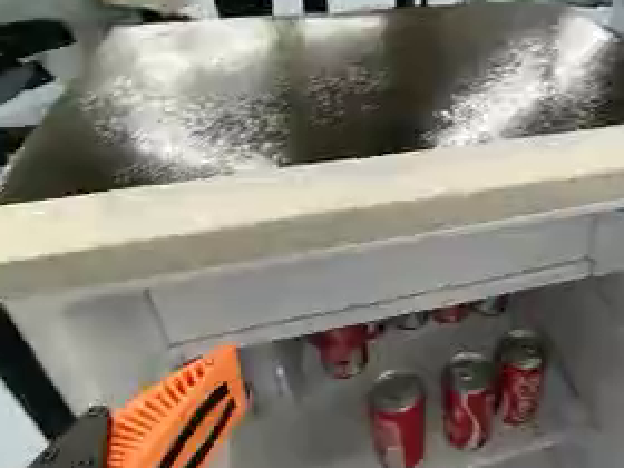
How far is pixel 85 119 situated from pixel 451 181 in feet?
0.804

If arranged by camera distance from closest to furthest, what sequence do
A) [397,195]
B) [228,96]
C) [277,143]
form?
[397,195] → [277,143] → [228,96]

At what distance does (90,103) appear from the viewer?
40.6 centimetres

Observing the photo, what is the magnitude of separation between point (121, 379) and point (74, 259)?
0.099m

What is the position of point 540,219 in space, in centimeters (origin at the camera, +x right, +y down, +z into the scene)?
(12.5, -0.8, 27.4)

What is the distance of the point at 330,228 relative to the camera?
10.55 inches

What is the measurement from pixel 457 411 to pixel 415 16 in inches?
15.89

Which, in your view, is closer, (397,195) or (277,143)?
(397,195)

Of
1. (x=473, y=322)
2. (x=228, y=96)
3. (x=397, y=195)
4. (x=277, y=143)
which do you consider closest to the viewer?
(x=397, y=195)

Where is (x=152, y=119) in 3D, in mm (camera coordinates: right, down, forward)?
(-96, -72, 374)

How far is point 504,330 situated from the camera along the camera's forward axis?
69.9cm

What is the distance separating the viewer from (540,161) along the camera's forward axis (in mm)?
275

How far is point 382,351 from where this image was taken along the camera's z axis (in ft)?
2.346

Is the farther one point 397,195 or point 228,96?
point 228,96

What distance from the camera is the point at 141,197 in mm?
294

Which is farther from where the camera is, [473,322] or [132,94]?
[473,322]

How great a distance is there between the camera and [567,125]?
30.5 centimetres

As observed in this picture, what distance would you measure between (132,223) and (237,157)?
7.2 centimetres

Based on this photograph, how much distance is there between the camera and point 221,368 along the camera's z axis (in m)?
0.181

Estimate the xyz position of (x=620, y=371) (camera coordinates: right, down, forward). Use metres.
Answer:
(0.305, 0.139, 0.476)

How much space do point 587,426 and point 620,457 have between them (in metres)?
0.050

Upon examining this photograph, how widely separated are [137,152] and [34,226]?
2.95 inches

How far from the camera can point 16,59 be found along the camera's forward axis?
6.078ft
